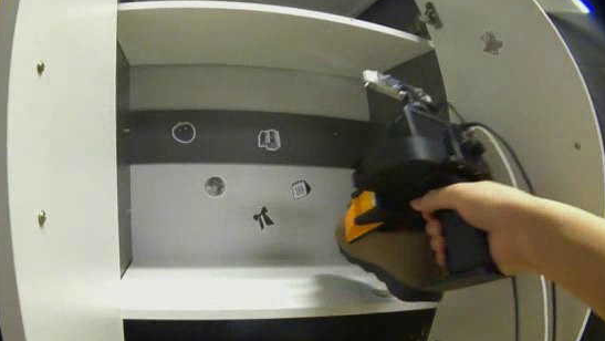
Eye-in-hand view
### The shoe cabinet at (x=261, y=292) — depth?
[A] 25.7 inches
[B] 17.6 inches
B

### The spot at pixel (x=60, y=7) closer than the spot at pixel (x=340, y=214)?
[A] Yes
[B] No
A

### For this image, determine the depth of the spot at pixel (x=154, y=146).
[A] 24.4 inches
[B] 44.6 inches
A

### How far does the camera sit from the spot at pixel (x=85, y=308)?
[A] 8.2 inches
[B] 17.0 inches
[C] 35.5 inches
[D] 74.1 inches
A

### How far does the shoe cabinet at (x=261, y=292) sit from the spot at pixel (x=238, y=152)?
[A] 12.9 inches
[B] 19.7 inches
A

